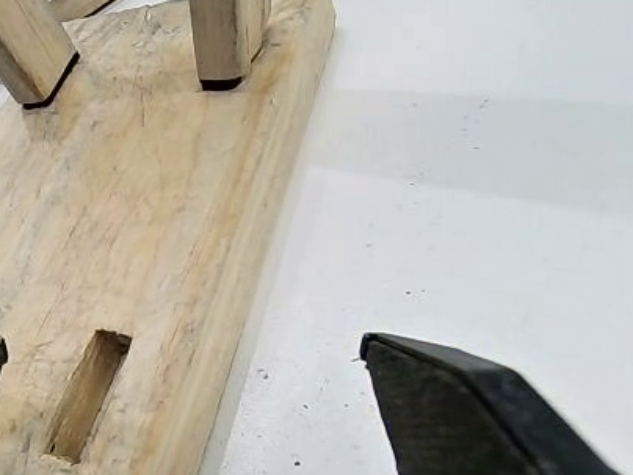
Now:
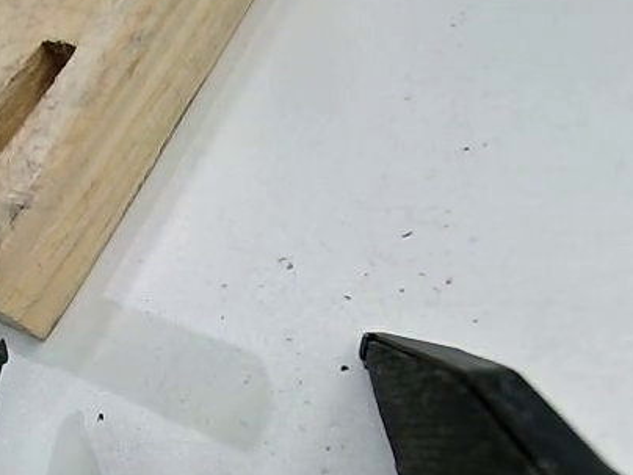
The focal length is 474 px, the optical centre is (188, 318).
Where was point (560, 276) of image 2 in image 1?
hidden
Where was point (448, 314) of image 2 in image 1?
hidden
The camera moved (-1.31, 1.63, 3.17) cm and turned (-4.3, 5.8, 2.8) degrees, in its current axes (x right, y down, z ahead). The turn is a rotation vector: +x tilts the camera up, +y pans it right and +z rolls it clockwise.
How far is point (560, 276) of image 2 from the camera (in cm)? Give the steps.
Match in image 1: hidden, so can't triangulate
Estimated depth: about 9.3 cm
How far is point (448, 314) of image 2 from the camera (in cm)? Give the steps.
Match in image 1: hidden, so can't triangulate
Estimated depth: about 9.6 cm
